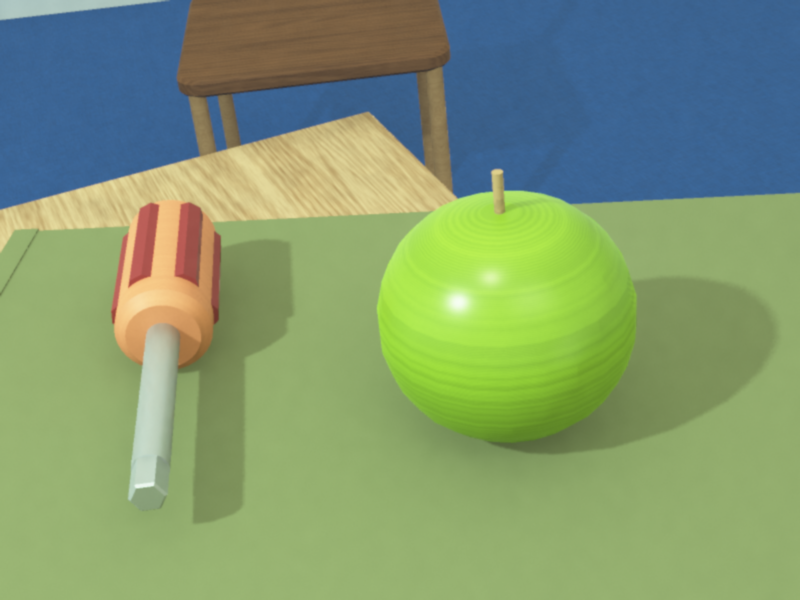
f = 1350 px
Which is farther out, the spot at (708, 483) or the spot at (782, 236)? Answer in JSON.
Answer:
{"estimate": "spot at (782, 236)"}
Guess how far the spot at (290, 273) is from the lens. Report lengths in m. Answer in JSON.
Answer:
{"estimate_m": 0.401}
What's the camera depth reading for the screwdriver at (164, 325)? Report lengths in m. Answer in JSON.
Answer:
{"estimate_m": 0.350}
